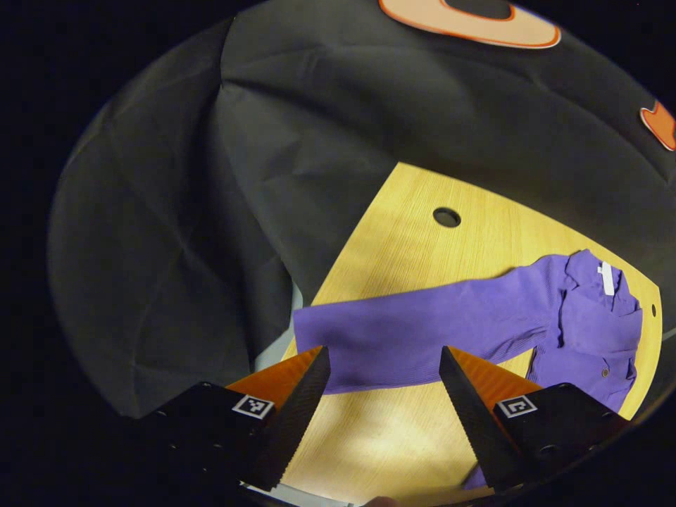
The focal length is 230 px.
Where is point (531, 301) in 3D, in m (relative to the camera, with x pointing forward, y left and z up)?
(0.254, -0.306, -0.087)

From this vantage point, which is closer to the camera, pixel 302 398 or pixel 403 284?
pixel 302 398

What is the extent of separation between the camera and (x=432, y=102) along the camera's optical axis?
296mm

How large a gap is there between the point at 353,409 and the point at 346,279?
0.665ft

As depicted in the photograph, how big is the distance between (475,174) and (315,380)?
1.687 ft

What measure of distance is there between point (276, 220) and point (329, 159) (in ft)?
0.786

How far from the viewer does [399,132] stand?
0.400 meters

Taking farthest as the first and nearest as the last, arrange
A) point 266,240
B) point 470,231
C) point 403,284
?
1. point 266,240
2. point 470,231
3. point 403,284

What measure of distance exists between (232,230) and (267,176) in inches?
7.55

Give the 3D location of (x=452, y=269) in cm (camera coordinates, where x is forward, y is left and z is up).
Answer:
(31.1, -17.4, -2.7)

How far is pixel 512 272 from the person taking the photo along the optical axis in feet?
0.938

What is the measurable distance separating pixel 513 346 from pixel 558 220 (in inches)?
15.93

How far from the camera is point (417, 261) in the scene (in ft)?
1.071

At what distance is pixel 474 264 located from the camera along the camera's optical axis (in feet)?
1.023

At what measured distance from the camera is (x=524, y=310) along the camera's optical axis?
9.77 inches

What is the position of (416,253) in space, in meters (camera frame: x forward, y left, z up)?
(0.335, -0.122, 0.000)

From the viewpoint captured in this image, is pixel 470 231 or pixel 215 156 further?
pixel 215 156

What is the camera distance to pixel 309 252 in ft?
2.368

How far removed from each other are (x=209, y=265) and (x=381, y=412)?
529 mm

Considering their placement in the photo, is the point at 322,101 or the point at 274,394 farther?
the point at 322,101

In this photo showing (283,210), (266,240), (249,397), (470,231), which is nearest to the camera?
(249,397)

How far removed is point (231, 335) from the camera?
622 millimetres

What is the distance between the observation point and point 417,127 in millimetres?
367
